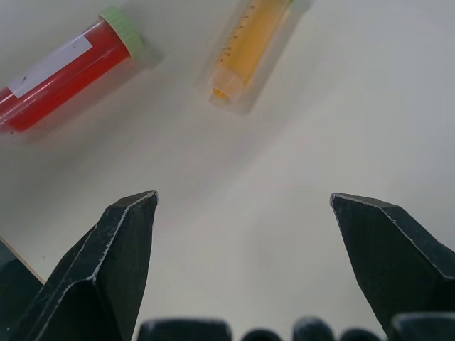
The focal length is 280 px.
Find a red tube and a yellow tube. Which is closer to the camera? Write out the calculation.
Red tube: pixel (60, 70), depth ≈ 17.4 cm
Yellow tube: pixel (249, 47), depth ≈ 19.8 cm
Depths: 17.4 < 19.8
Closer: red tube
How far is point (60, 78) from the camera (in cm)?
17.6
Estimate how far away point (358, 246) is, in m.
0.09
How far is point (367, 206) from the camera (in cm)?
8.1
